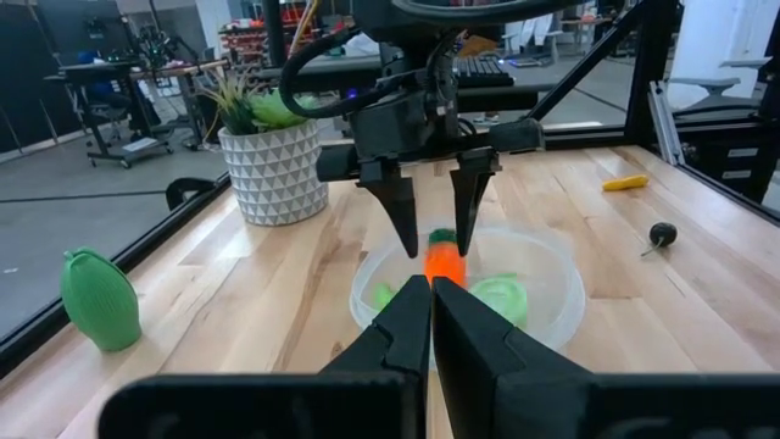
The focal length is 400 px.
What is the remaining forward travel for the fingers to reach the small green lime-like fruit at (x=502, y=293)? 0.19 m.
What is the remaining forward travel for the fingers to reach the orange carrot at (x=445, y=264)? 0.21 m.
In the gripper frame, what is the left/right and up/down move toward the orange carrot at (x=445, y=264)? Right 0.03 m, down 0.09 m.
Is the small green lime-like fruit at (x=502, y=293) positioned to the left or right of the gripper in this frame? Right.
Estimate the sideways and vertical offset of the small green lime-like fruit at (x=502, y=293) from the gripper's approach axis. Right 0.08 m, down 0.11 m.
